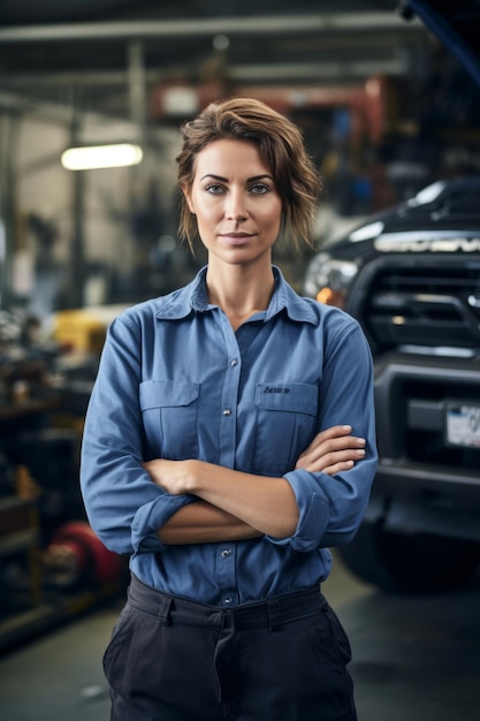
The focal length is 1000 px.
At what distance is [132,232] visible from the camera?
40.4ft

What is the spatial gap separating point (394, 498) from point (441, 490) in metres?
0.25

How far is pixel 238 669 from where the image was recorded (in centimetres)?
148

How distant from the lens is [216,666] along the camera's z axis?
4.80 feet

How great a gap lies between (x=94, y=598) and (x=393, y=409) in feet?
5.68

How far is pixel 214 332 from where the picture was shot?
154cm

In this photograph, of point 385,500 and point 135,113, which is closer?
point 385,500

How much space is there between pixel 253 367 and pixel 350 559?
110 inches

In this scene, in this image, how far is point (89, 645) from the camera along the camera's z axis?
3.83 metres

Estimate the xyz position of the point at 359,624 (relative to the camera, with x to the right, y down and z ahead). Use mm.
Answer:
(466, 1028, 3889)

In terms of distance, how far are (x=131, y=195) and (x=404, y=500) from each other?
9647mm

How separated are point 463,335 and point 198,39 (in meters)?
9.69

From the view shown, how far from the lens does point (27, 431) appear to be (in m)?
4.49

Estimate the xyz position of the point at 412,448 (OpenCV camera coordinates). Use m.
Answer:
(0.58, 0.29, 3.35)

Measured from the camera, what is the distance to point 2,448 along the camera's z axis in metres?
4.42

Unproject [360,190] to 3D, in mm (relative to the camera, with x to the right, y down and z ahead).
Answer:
(1067, -1498, 8820)

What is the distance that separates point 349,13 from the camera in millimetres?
10016

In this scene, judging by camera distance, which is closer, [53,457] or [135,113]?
[53,457]

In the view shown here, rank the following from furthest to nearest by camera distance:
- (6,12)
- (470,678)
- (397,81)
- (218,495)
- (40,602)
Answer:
(6,12) > (397,81) > (40,602) > (470,678) > (218,495)

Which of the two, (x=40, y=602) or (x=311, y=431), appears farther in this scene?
(x=40, y=602)

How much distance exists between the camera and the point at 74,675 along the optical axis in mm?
3498

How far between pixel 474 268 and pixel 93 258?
1010cm

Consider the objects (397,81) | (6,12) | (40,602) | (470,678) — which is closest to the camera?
(470,678)
